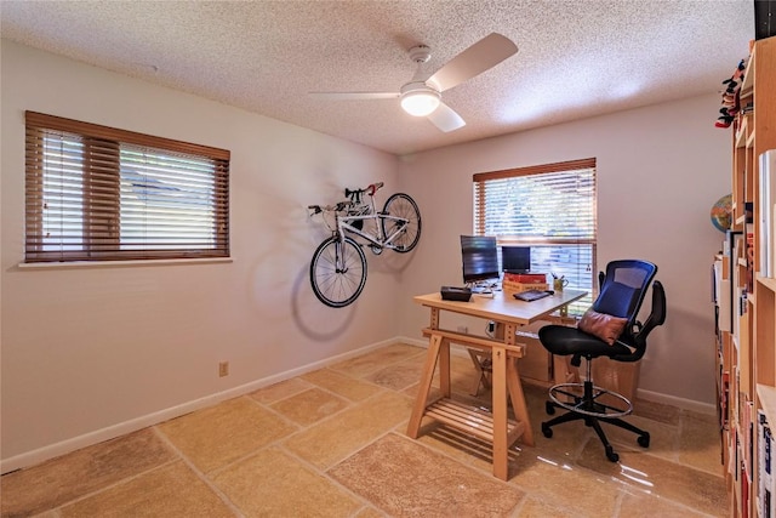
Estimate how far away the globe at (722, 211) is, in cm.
252.1
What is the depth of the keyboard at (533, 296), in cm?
260.4
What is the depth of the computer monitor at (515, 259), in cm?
325.6
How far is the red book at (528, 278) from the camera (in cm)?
288.3
